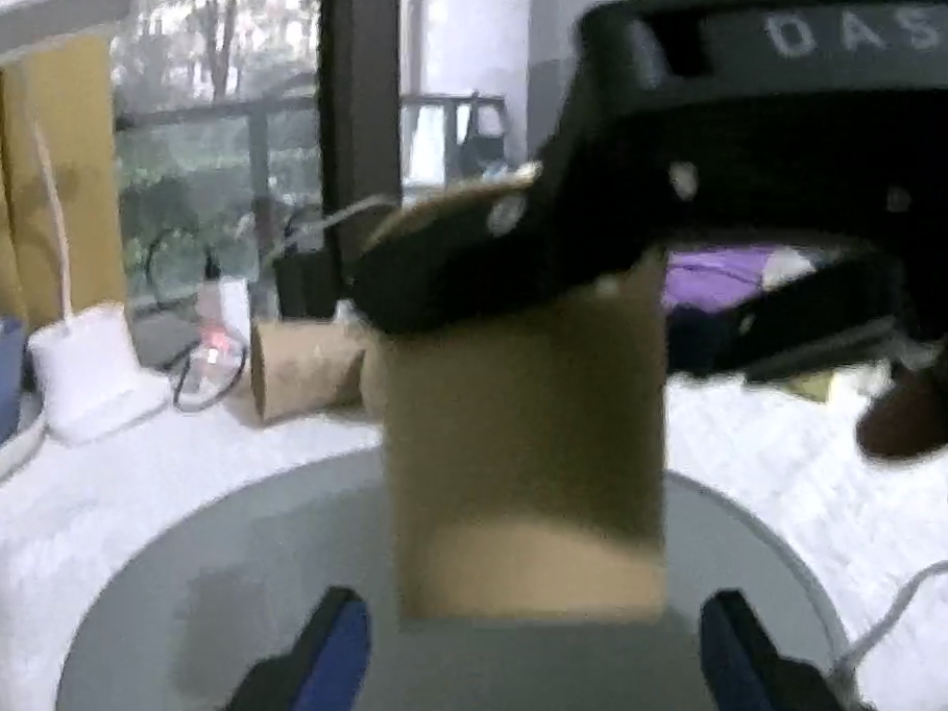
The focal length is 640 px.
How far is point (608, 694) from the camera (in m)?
0.208
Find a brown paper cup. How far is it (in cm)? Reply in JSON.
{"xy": [304, 367], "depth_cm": 40.7}
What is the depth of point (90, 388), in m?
0.416
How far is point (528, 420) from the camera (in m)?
0.107
